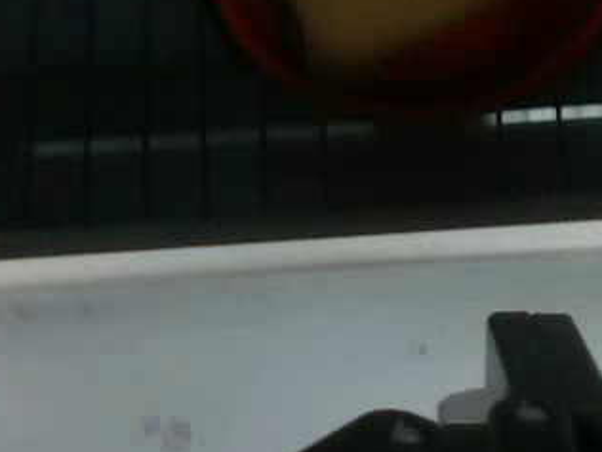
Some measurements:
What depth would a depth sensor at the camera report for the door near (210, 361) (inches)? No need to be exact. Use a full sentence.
Looking through the camera, the door near (210, 361) is about 18 in away.
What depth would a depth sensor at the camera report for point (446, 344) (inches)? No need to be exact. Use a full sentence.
Looking through the camera, point (446, 344) is about 18 in away.
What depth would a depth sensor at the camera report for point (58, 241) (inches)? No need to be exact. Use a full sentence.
Looking through the camera, point (58, 241) is about 18 in away.
